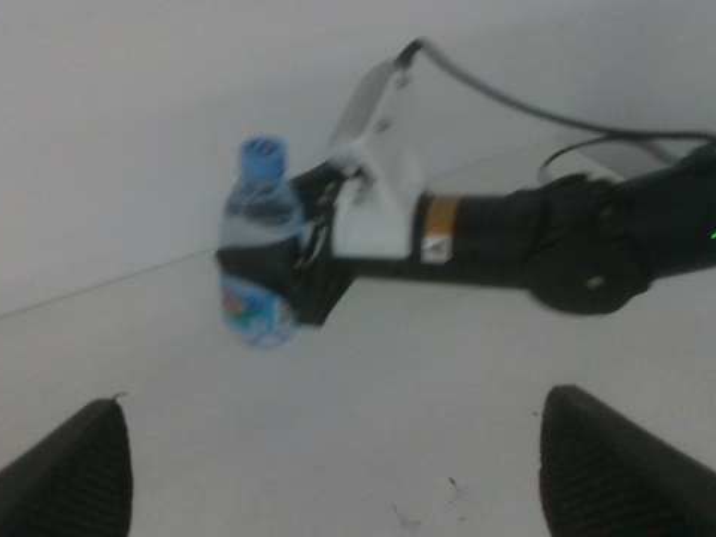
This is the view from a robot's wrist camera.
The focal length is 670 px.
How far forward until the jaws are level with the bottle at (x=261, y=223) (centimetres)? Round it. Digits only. 31
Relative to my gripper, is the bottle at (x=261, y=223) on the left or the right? left
